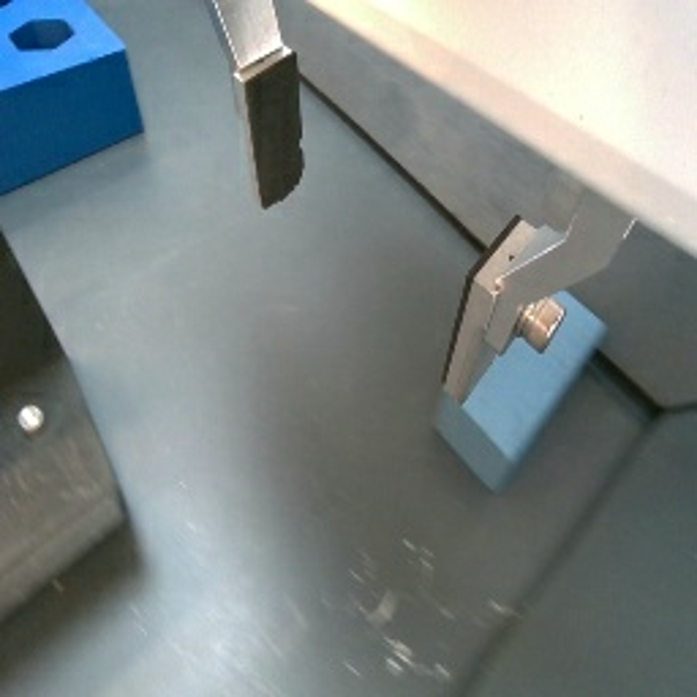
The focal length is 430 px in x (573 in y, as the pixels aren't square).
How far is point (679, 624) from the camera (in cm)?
15.0
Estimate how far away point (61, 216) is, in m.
0.290
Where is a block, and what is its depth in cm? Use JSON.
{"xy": [494, 431], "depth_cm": 20.2}
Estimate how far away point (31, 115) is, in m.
0.286
